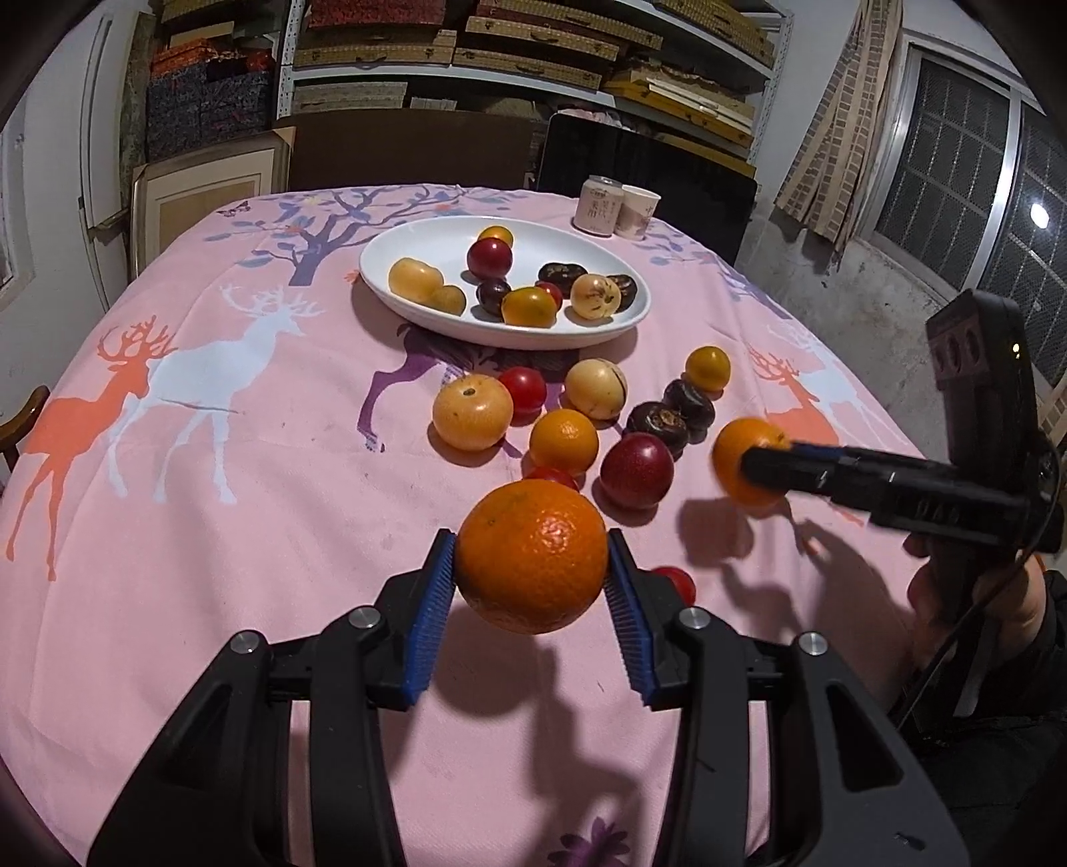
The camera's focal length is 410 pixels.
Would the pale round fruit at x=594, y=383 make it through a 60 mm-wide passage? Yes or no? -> Yes.
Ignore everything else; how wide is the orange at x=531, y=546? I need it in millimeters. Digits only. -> 41
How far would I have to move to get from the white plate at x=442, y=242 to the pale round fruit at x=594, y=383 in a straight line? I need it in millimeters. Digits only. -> 260
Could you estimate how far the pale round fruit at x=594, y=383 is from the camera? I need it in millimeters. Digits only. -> 243
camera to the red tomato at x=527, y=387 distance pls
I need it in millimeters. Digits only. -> 236
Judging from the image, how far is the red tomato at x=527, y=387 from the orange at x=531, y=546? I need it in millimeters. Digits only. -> 150
